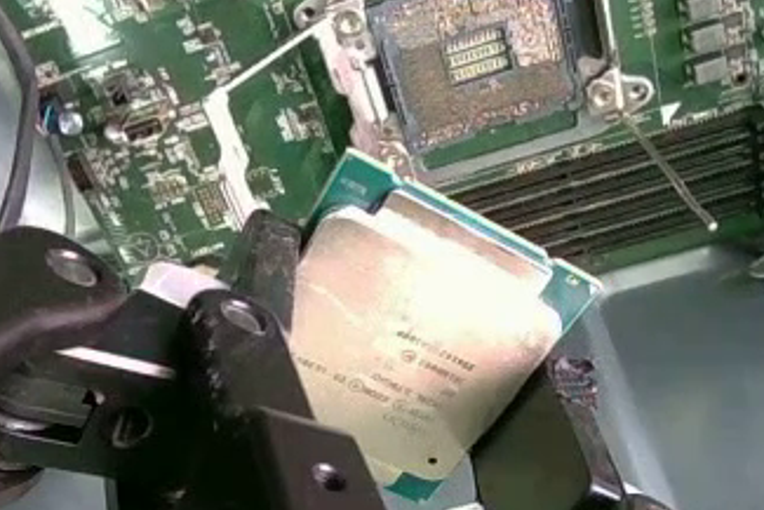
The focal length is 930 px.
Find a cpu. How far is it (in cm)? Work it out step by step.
Position in the image: (421, 360)
Edges: (299, 266), (512, 397)
Size in pixels = sqrt((512 - 299)^2 + (397 - 266)^2) = 250 px
True size ≈ 4.1 cm
Distance from the camera = focal length * true size / size in pixels = 930 * 4.1 / 250 = 15.3 cm
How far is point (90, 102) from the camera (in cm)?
30.8
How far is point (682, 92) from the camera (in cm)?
30.1
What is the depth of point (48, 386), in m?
0.104
